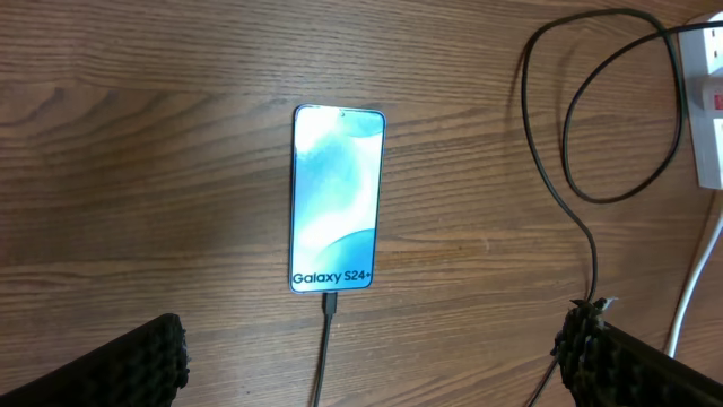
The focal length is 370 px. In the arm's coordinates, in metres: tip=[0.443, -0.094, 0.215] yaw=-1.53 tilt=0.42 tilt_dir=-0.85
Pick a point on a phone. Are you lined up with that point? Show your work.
Phone: pixel (337, 131)
Going straight down, the gripper lands at: (273, 194)
Offset right in the picture ≈ 0.051 m
Offset up in the picture ≈ 0.050 m
Picture right, in the arm's axes = (cos(yaw), sin(yaw)) = (cos(-1.53), sin(-1.53)) = (0.041, -0.999)
Picture up, in the arm's axes = (-sin(yaw), cos(yaw)) = (0.999, 0.041)
Move = offset right × picture right + offset up × picture up = 0.051 × (0.041, -0.999) + 0.050 × (0.999, 0.041) = (0.052, -0.049) m
New position = tip + move = (0.443, -0.094) + (0.052, -0.049) = (0.495, -0.143) m
Length of the move = √(0.052² + (-0.049)²) = 0.071 m
Lined up (within 0.02 m)? 0.071 ≥ 0.02, so no
